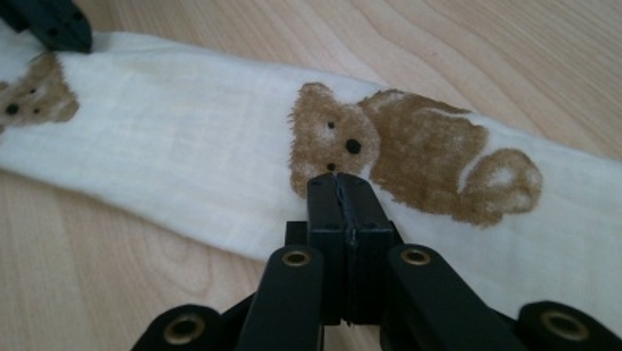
### Can you measure the surface at [318, 62] to the surface at [127, 279]? Answer in a sentence.
A straight line from the surface at [318, 62] to the surface at [127, 279] would be 109 mm long.

### Which object, the surface at [570, 86] or the surface at [355, 19], has more distance to the camera? Answer in a sentence.
Between the surface at [570, 86] and the surface at [355, 19], the object deeper in the scene is the surface at [355, 19].

### I need to know: is the surface at [149, 109] over 60 mm from the camera? Write 1 for yes and 0 for no.
1

### From the camera, how far is the surface at [448, 222]? Answer in a sentence.
In camera coordinates, the surface at [448, 222] has a depth of 112 mm.

### Seen from the camera, which is farther off, the surface at [127, 279] or the surface at [318, 62]? Answer in a sentence.
As for the surface at [127, 279] and the surface at [318, 62], the farther away is the surface at [318, 62].

### How far is the surface at [436, 282] from me, looking through this camera? Answer in a sentence.
The surface at [436, 282] appears at a camera distance of 61 mm.

### Distance between the surface at [436, 282] and the surface at [570, 86] please
Answer in a sentence.
The 3D distance between the surface at [436, 282] and the surface at [570, 86] comes to 115 mm.

